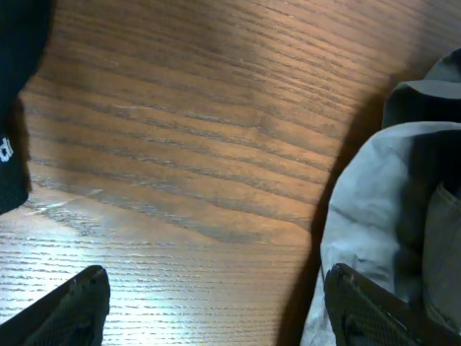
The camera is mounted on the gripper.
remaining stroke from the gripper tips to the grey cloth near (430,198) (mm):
114
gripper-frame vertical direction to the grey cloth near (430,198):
down
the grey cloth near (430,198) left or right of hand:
right
